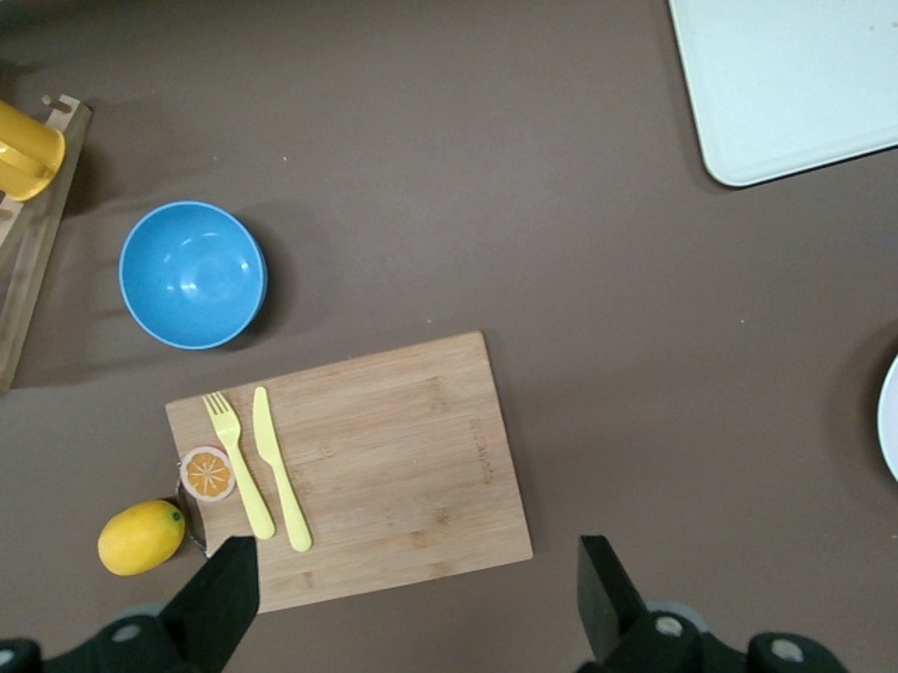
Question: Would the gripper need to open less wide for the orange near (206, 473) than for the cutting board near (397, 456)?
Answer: Yes.

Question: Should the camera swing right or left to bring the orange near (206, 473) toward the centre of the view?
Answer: Left.

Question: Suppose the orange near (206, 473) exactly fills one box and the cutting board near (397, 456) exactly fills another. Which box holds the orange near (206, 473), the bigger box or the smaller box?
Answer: The smaller box.

